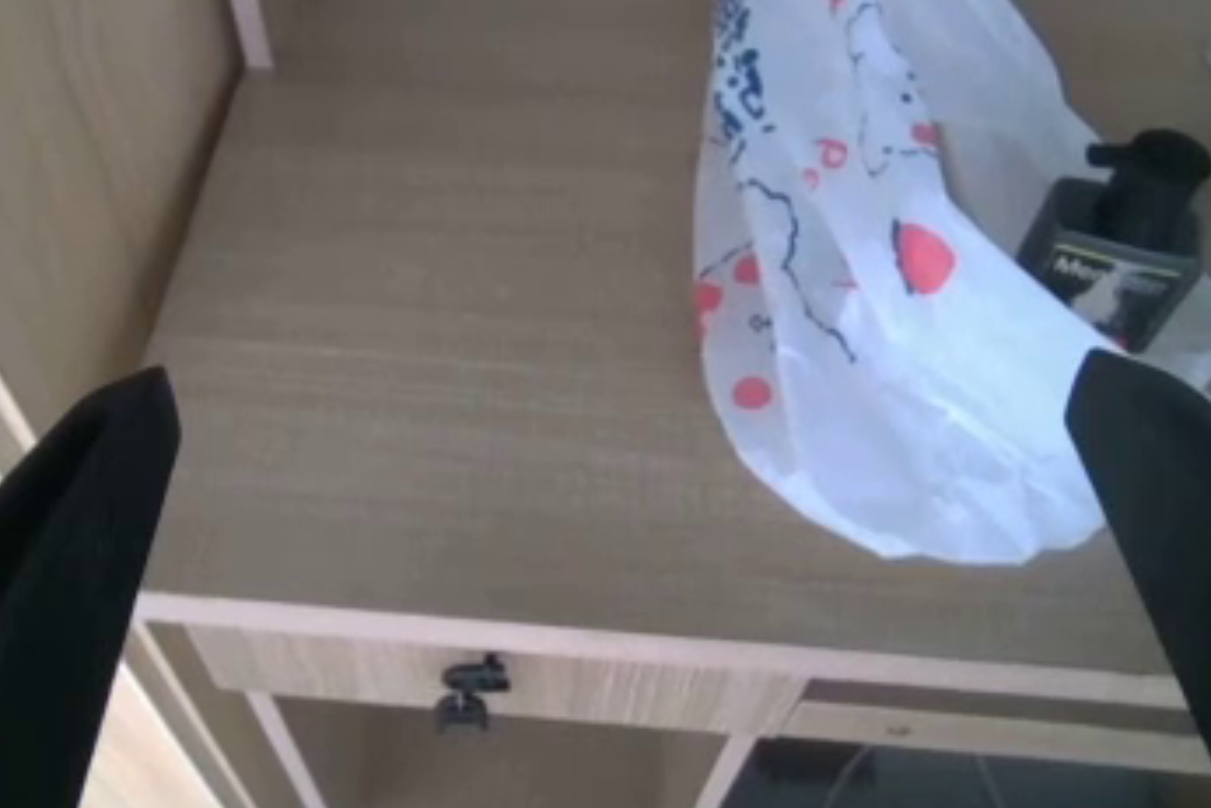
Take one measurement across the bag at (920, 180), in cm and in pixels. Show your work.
Real size ≈ 16.5 cm
Opposite edges: (698, 180), (1055, 180)
Apparent size = 1055 - 698 = 357 px
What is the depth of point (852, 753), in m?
1.089
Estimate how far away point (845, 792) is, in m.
1.066
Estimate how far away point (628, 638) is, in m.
0.442
